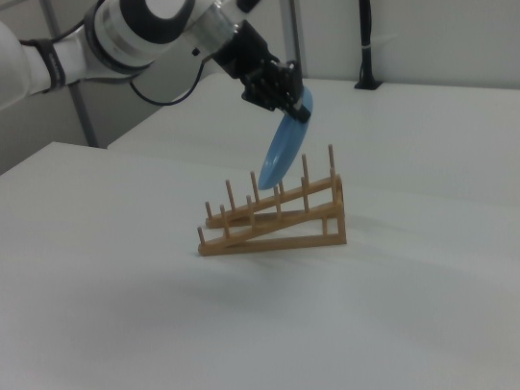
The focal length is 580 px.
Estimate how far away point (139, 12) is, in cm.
72.3
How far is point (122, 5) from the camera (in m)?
0.723
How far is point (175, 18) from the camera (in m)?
0.747
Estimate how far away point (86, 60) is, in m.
0.794
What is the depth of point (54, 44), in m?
0.765
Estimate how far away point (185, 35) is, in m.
0.833
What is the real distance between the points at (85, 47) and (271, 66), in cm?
26.1
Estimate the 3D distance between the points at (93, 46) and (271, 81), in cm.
25.7
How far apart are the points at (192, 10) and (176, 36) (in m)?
0.059
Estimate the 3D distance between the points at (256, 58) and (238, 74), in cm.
3.6
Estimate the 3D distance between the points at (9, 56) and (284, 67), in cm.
38.5
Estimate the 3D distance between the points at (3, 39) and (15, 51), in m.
0.017
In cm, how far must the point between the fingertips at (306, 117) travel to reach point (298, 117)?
1.3
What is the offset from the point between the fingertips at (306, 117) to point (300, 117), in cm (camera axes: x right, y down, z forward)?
-1.0, 0.2, -1.2
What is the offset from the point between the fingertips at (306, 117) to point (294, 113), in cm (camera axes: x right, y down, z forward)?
-1.9, -0.5, -0.9
